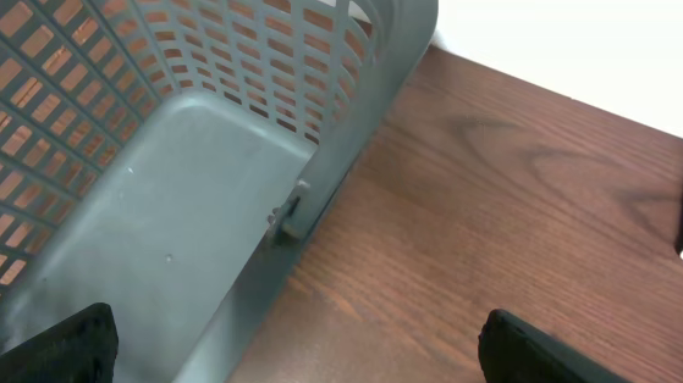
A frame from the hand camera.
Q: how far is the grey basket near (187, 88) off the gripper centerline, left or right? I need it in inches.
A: Should be 5 inches left.
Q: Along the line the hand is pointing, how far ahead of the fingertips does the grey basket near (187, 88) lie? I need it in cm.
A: It's 39 centimeters.
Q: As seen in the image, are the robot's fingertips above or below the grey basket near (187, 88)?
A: In the image, the robot's fingertips are below the grey basket near (187, 88).
